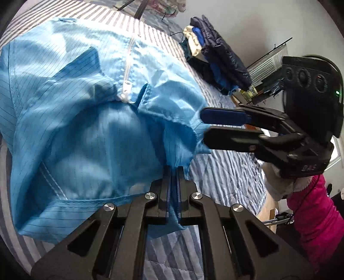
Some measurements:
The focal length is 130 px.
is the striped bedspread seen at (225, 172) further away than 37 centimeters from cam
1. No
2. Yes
1. No
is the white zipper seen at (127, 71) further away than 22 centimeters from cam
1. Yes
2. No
2. No
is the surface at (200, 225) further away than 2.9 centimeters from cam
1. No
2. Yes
2. Yes
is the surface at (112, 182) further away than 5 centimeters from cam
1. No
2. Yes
2. Yes
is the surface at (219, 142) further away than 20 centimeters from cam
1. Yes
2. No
2. No
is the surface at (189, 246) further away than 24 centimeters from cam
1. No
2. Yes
1. No
